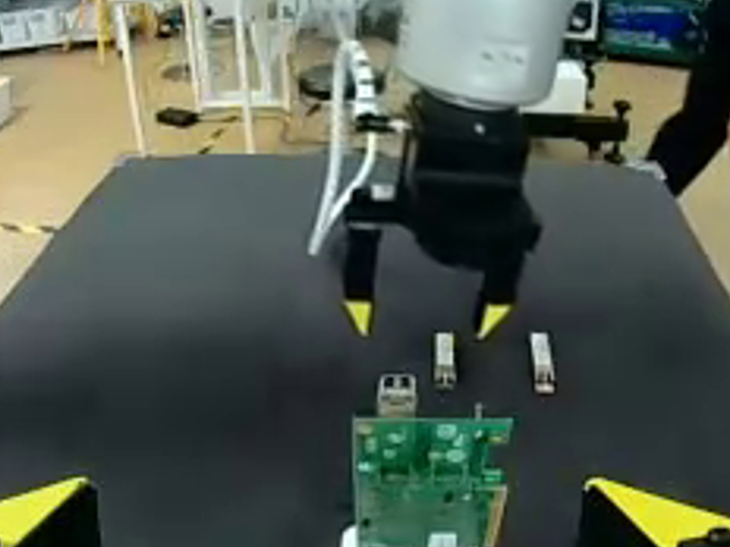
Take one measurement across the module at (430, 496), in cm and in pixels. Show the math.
True size ≈ 6.6 cm
Endpoints: (357, 496), (505, 496)
Size in pixels = 505 − 357 = 148 px
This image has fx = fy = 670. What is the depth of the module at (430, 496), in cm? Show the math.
Depth = focal length × true size / size in pixels = 670 × 6.6 / 148 = 29.9 cm
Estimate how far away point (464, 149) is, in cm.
38.3
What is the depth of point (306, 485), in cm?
40.5
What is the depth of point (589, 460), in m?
0.411
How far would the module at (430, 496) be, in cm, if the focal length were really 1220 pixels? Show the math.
Depth = focal length × true size / size in pixels = 1220 × 6.6 / 148 = 54.4 cm
